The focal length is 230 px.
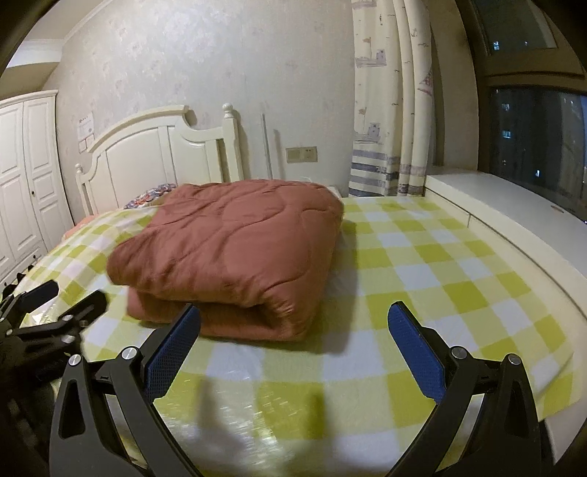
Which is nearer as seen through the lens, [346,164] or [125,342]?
[125,342]

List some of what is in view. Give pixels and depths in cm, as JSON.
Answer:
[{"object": "green-and-white checked bed cover", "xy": [422, 264], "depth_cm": 31.5}, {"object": "rust-red quilted comforter", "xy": [235, 253], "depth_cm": 19.4}]

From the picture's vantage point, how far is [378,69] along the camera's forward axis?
0.734m

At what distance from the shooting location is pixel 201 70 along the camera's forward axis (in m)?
0.988

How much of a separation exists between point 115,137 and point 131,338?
163.7cm

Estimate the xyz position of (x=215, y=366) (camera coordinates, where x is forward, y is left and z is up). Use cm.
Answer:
(19.5, 8.1, -12.5)

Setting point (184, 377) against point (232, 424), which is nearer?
point (232, 424)

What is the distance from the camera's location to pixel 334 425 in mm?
137

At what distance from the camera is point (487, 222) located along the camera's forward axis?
13.25 inches

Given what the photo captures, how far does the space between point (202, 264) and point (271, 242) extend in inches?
2.59

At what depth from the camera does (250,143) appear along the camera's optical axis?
1.211 meters

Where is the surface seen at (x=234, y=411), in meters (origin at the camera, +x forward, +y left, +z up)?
(0.152, 0.052, -0.145)

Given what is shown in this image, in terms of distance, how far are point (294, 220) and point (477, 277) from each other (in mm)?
293

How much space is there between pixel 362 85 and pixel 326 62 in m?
0.357

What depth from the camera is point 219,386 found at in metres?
0.175

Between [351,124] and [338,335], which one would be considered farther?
[351,124]

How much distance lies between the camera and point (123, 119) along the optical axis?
103.8 cm

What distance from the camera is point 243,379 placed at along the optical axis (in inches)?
7.19
